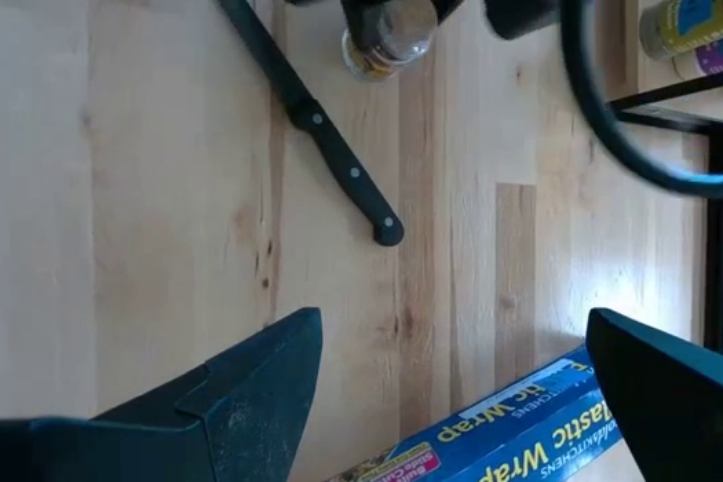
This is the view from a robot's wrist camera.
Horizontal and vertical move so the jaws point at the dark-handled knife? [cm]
left: 7.5 centimetres / up: 3.7 centimetres
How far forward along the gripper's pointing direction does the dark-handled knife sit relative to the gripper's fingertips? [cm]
around 18.2 centimetres
